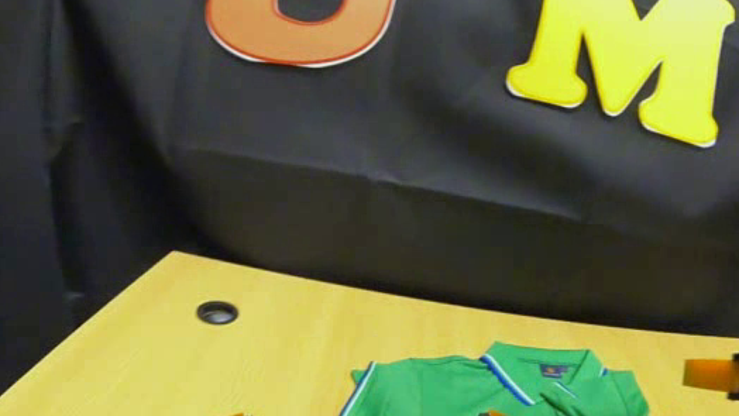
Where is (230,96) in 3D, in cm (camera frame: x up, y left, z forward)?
(18.6, 19.9, 61.4)

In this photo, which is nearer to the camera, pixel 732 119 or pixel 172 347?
pixel 172 347

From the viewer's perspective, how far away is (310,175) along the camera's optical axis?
0.628 meters

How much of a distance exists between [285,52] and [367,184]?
0.244 meters

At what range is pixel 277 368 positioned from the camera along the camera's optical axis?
0.446 m

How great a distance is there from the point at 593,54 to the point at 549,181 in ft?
0.719

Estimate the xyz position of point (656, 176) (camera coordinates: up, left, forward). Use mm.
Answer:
(62, -422, 569)

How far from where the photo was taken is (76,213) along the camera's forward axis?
0.641m

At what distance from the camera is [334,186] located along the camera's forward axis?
630 millimetres

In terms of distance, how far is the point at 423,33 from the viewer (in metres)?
0.579

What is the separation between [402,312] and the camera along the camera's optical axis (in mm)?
609

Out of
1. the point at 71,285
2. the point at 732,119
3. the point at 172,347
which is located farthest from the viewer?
the point at 71,285

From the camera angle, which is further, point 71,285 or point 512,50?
point 71,285

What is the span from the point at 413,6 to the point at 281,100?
240 mm

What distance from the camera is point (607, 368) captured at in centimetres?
51.3

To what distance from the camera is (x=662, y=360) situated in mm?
537

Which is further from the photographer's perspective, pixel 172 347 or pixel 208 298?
pixel 208 298

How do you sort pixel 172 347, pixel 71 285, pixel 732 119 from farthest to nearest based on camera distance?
pixel 71 285 → pixel 732 119 → pixel 172 347

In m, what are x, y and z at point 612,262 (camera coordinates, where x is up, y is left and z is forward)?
(-0.088, -0.373, 0.615)

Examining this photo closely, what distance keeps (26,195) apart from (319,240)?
485 millimetres

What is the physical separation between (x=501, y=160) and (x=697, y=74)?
361 millimetres

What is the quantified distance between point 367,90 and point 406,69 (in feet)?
0.208

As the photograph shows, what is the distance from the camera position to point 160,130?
623mm
